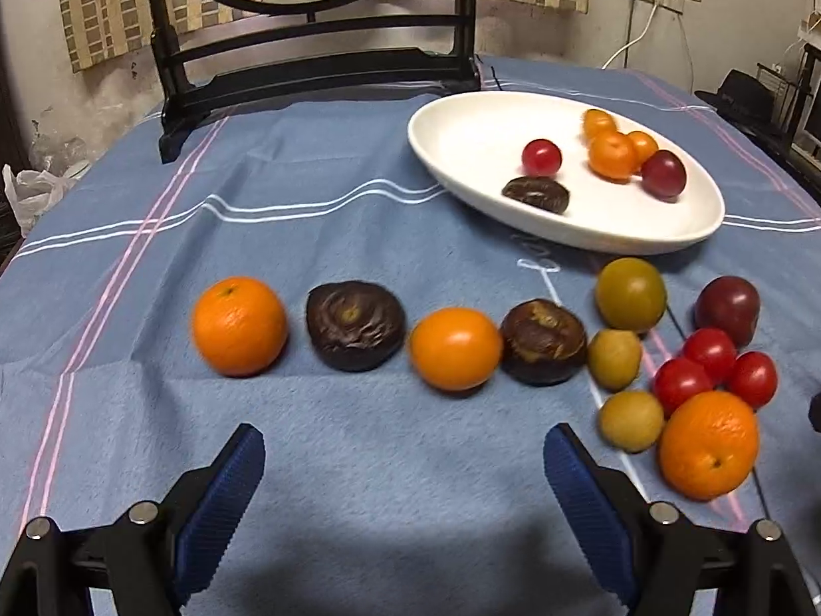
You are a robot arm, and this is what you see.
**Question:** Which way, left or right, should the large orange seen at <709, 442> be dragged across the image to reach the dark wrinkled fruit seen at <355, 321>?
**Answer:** Left

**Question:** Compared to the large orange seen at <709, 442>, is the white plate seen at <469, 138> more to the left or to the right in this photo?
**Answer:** Left

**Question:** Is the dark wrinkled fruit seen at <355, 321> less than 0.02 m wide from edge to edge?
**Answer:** No

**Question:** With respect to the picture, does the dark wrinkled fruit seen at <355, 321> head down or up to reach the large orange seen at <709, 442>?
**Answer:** Down

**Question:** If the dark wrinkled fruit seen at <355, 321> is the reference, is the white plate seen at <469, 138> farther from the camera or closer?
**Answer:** Farther

